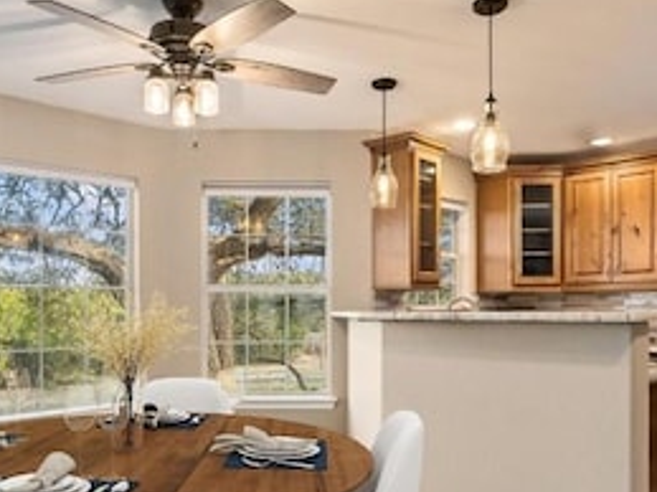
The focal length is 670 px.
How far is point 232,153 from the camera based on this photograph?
4.43m

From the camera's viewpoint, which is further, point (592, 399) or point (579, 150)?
point (579, 150)

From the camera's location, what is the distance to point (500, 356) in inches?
107

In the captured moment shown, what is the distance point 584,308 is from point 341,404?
2.29m

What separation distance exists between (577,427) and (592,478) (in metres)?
0.19

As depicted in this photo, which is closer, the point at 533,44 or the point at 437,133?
the point at 533,44

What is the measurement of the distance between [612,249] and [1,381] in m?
4.27

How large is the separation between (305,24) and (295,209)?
1822 mm

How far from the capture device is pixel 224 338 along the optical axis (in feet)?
14.3

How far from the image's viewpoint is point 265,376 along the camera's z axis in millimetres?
4387

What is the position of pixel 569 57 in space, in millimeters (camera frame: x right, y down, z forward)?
(1116, -864, 3295)

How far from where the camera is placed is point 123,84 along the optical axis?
3.60m

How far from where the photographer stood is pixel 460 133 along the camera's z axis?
472cm

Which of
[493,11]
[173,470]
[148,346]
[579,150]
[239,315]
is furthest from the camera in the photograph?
[579,150]

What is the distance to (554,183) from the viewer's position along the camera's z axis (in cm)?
535

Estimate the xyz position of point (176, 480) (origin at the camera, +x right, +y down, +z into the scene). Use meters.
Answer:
(-0.39, 0.60, 1.64)

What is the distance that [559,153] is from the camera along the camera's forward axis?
5.38m

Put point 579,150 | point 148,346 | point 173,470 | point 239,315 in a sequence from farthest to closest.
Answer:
1. point 579,150
2. point 239,315
3. point 148,346
4. point 173,470

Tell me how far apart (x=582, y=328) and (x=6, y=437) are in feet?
6.74

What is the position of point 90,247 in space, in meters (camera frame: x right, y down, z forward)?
(-1.47, 0.02, 4.06)

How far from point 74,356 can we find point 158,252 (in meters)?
0.83

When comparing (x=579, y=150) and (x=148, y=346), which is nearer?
(x=148, y=346)

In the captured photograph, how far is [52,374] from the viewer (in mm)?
3842
